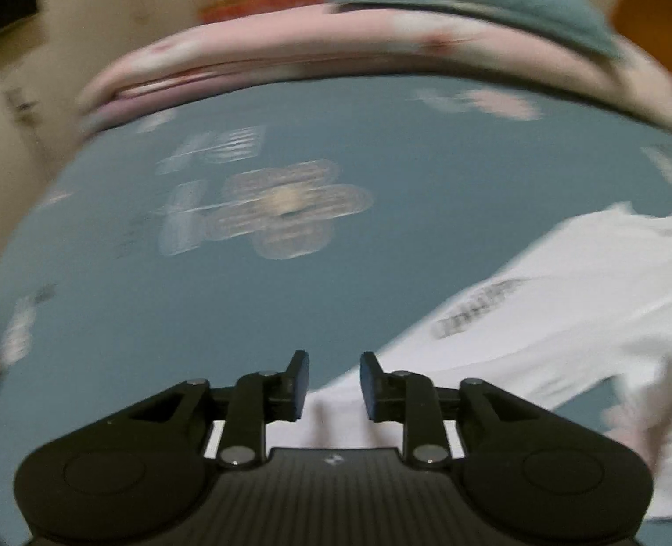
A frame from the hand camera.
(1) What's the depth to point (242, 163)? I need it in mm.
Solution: 450 millimetres
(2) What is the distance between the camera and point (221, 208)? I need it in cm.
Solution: 39.1 centimetres
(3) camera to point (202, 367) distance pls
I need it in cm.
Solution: 26.1 centimetres
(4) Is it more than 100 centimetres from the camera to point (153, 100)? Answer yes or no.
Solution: No
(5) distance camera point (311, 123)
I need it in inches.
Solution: 20.0 inches
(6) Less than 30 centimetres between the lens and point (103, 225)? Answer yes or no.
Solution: No
